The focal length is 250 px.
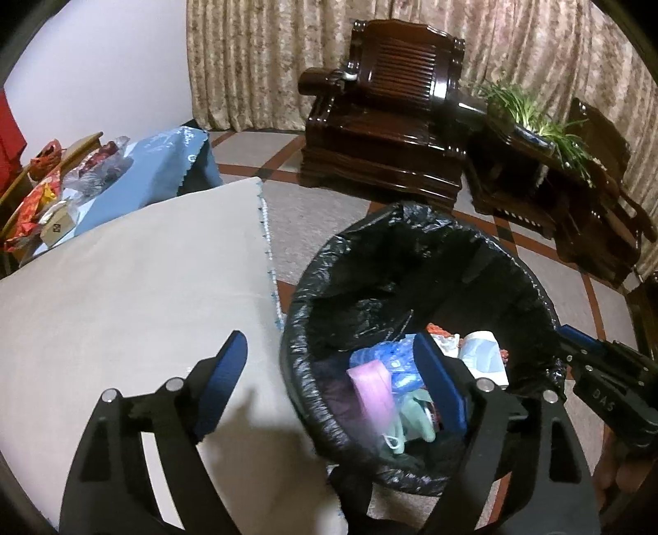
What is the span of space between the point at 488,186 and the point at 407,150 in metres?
0.58

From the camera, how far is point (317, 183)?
1.31 metres

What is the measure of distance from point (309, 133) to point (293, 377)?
1.16m

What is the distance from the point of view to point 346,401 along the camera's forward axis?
0.23 metres

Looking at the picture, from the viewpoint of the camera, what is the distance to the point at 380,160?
1.07 metres

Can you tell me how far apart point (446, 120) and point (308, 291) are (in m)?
1.17

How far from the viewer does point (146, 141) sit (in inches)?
26.72

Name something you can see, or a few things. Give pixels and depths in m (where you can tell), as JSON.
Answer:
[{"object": "bench", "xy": [123, 296], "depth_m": 0.271}, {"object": "pink mesh bag", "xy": [372, 395]}, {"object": "black-lined bin", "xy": [411, 263], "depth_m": 0.347}]

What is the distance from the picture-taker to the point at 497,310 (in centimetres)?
30.5

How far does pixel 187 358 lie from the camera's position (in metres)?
0.23

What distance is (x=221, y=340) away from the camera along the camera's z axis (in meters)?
0.25

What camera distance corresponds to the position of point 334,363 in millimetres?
265

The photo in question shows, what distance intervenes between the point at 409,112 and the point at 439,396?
1.65 metres

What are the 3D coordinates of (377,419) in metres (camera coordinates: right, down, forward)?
(0.052, 0.167, 0.243)

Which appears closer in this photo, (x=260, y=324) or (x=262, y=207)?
(x=260, y=324)

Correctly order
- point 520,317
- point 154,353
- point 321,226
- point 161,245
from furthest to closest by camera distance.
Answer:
1. point 321,226
2. point 161,245
3. point 520,317
4. point 154,353

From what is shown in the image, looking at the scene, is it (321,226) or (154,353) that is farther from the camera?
(321,226)

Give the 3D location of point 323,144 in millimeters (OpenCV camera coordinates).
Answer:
(-33, -602, 1110)
